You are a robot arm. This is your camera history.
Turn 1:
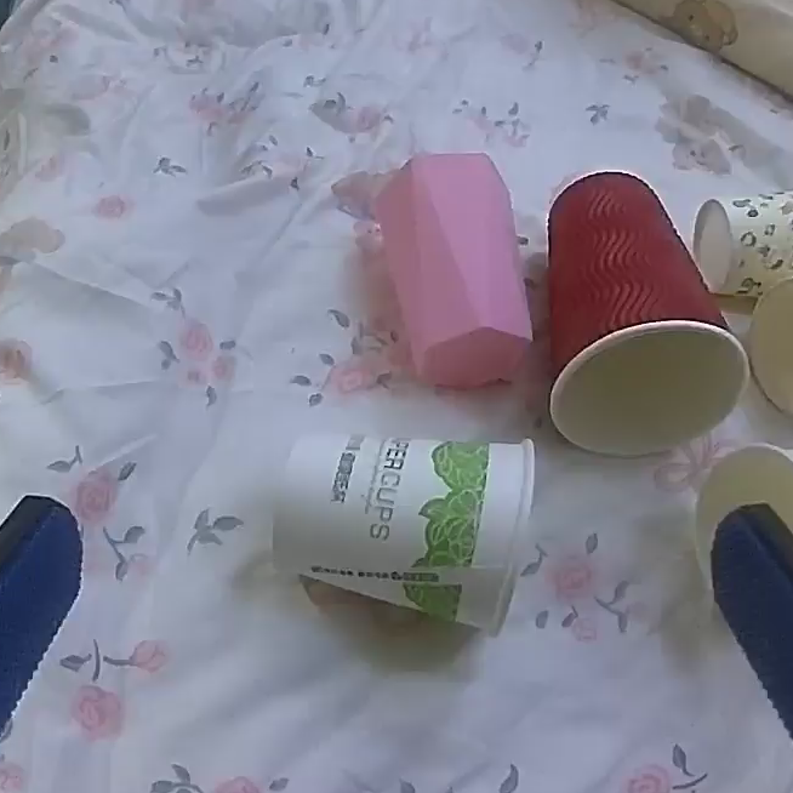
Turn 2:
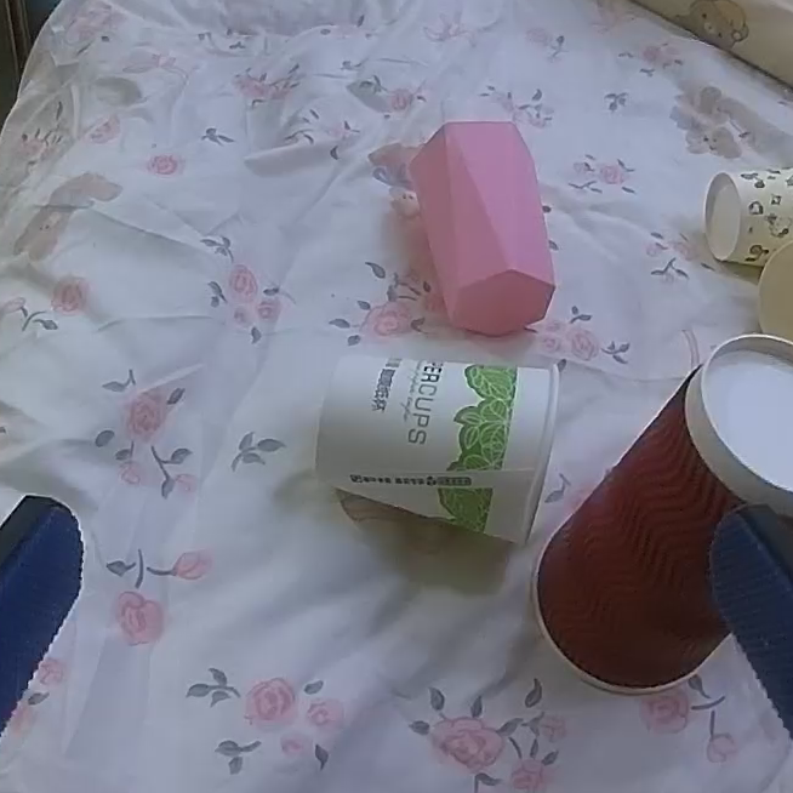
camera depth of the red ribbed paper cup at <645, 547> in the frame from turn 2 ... 20.8 centimetres
